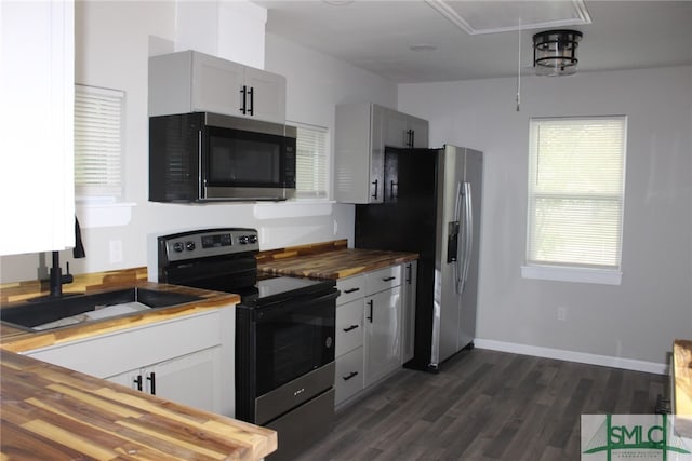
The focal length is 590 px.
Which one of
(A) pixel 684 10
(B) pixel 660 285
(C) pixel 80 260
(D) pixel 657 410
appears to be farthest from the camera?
(B) pixel 660 285

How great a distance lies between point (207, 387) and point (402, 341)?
2.22 m

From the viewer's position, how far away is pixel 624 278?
493 centimetres

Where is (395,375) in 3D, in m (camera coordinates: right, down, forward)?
(0.38, 1.13, 4.60)

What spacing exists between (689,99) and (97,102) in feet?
14.2

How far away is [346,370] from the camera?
3809 mm

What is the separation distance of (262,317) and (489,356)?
3013 millimetres

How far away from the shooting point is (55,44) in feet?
3.44

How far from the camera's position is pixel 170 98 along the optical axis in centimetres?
297

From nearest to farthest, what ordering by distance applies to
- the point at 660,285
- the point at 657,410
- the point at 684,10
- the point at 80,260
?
the point at 80,260 → the point at 684,10 → the point at 657,410 → the point at 660,285

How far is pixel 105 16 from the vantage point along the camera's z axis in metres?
2.78

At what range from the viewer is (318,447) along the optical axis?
3295mm

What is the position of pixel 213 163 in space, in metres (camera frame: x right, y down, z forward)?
(-0.67, -0.34, 2.99)

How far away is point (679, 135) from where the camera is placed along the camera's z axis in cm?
469

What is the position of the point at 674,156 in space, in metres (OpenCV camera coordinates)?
(2.62, -0.60, 4.72)

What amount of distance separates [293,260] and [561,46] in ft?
7.36

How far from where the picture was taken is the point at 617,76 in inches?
193

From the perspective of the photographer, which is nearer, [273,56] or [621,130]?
[273,56]

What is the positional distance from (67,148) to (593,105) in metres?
4.78

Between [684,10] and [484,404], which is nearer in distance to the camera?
[684,10]

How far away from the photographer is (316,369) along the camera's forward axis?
3.27 m

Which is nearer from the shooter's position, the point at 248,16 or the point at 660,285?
the point at 248,16

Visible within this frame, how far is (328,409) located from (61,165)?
8.53ft
